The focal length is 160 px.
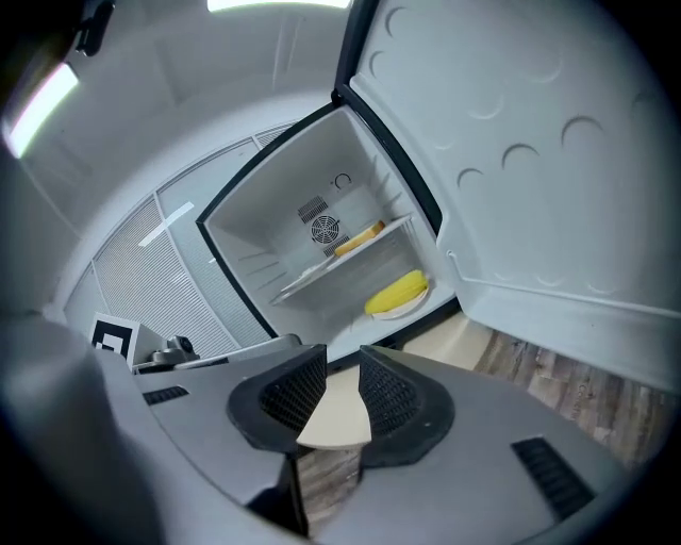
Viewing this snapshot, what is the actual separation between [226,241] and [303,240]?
0.713ft

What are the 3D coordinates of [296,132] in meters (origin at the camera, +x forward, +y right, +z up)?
(0.223, -0.078, 0.231)

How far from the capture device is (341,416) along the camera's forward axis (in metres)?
0.226

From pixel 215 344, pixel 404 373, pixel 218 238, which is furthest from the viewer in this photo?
pixel 215 344

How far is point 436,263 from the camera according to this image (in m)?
0.287

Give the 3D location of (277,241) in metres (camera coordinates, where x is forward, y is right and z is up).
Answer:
(0.470, -0.199, 0.081)

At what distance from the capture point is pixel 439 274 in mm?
297

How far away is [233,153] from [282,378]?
6.035 ft

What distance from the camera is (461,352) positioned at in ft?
0.683

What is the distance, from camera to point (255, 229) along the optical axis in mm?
408

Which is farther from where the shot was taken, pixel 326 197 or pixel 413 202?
pixel 326 197

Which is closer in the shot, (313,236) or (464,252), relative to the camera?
(464,252)

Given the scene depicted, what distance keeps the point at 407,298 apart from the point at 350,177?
0.351m

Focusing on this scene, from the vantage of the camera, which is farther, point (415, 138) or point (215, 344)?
point (215, 344)

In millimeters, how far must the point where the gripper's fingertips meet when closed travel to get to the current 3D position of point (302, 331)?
307

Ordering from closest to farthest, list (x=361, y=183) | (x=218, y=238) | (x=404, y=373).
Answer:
(x=404, y=373) → (x=218, y=238) → (x=361, y=183)

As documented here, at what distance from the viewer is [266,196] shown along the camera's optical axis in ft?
1.108

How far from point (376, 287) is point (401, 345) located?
0.666 feet

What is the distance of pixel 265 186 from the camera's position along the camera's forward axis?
0.990 ft

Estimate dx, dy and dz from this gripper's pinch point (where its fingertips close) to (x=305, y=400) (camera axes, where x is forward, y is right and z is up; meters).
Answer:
(-0.030, -0.014, -0.024)

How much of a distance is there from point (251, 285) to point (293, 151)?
0.280m

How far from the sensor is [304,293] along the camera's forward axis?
494mm

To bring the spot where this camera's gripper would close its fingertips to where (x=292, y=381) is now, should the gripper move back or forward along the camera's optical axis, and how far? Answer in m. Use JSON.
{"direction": "back", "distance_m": 0.041}

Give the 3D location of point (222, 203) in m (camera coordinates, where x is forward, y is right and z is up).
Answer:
(0.262, -0.234, 0.125)

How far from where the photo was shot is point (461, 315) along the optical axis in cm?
27.2

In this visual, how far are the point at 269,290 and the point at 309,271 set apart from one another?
0.377ft

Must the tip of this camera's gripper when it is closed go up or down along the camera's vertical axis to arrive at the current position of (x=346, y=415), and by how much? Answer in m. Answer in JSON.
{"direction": "down", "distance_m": 0.208}
